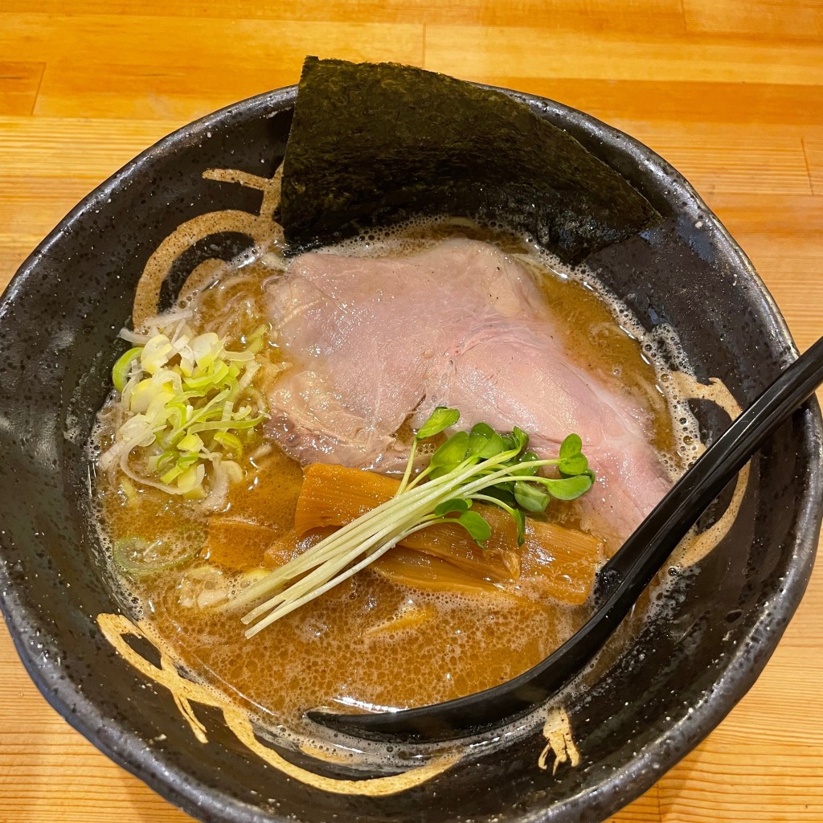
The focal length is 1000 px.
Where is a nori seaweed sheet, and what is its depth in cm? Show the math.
Position in the image: (441, 162)
Endpoints: (289, 133), (655, 211)
Size in the image = √((655 - 289)² + (211 - 133)²) = 374 px
True size ≈ 9.2 cm
Depth = focal length · true size / size in the image = 1000 · 9.2 / 374 = 24.6 cm
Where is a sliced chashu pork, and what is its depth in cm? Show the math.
Position in the image: (446, 362)
Endpoints: (272, 309), (670, 483)
Size in the image = √((670 - 272)² + (483 - 309)²) = 434 px
True size ≈ 10.8 cm
Depth = focal length · true size / size in the image = 1000 · 10.8 / 434 = 24.9 cm
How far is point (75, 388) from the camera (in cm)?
23.2
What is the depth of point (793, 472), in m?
0.21
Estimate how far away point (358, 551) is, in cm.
21.8
